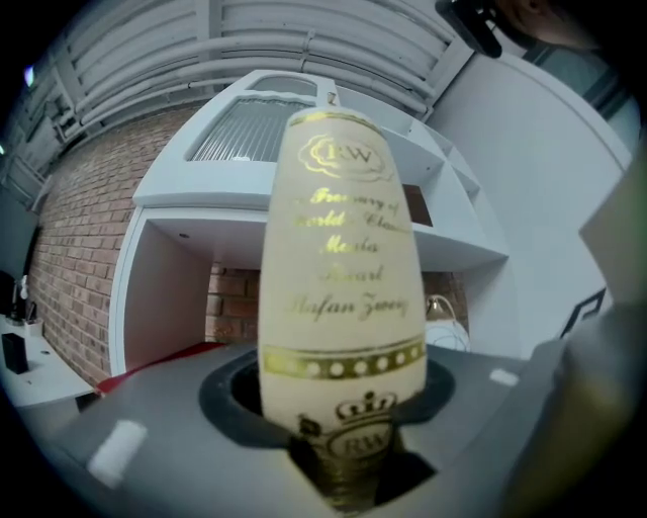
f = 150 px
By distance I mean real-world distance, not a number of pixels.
Distance between the point at (235, 341) and the point at (425, 242) please
Tell me briefly. Answer: 0.519 m or so.
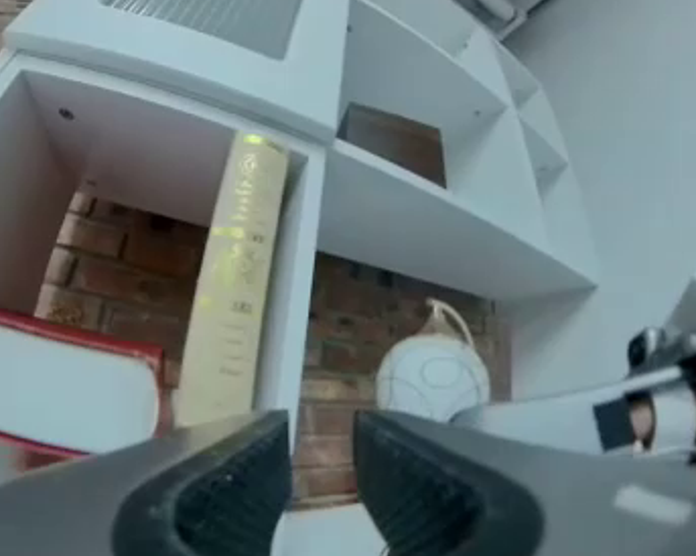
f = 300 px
Distance between the point at (90, 368) and the point at (240, 203) please
Tell me briefly. Answer: 0.136 m or so.
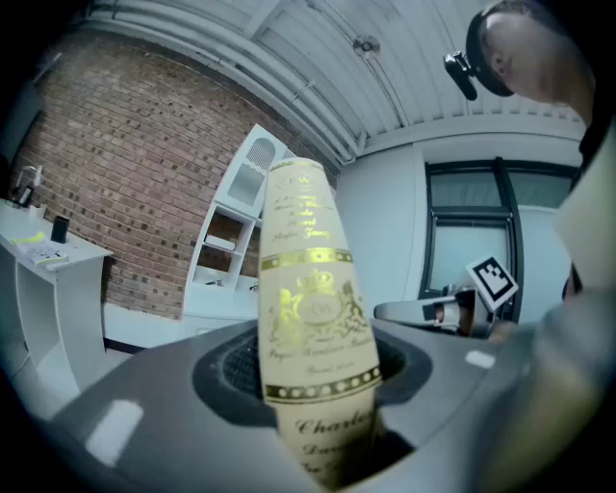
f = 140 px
Distance between the point at (436, 320) and the point at (416, 184) please
Tell me briefly. Answer: 1.586 m or so.
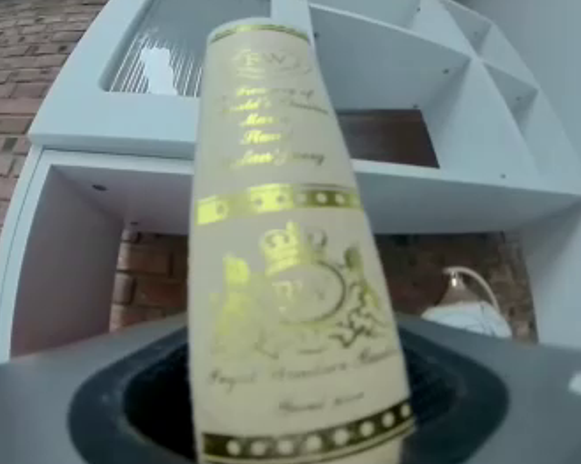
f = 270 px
Distance between the point at (158, 2) and the point at (92, 145) please
Tell me briefly. Answer: 0.263 m or so.
